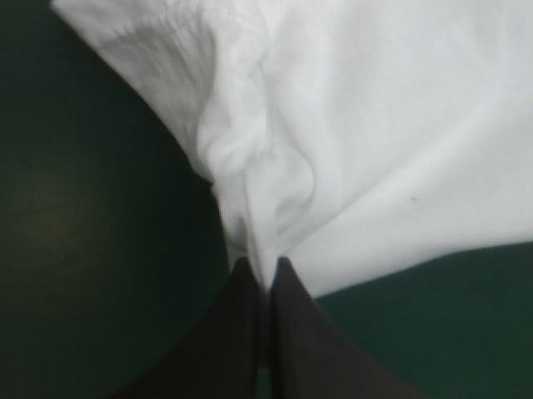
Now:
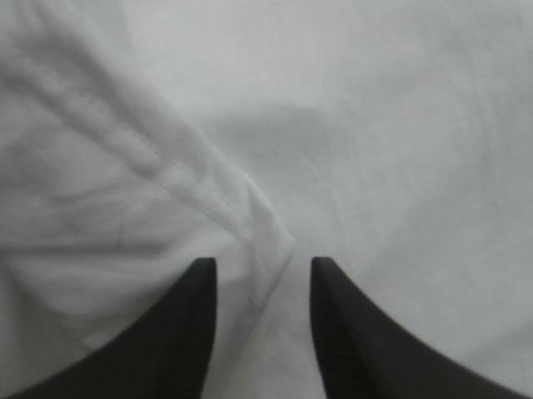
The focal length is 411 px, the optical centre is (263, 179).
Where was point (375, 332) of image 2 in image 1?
on the gripper
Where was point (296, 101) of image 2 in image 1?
out of view
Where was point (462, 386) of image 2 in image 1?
on the gripper
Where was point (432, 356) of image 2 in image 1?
on the gripper
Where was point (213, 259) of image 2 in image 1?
on the gripper
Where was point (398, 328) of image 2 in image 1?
on the gripper
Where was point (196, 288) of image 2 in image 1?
on the gripper
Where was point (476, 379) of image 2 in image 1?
on the gripper
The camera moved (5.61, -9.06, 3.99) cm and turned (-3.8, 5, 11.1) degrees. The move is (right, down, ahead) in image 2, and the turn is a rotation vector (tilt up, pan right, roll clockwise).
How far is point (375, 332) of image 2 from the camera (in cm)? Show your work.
Match in image 1: it moves with the camera, so can't triangulate
Depth by eye ~ 7.9 cm
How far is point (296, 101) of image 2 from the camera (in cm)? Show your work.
Match in image 1: out of view, so can't triangulate
Depth by eye ~ 14.3 cm
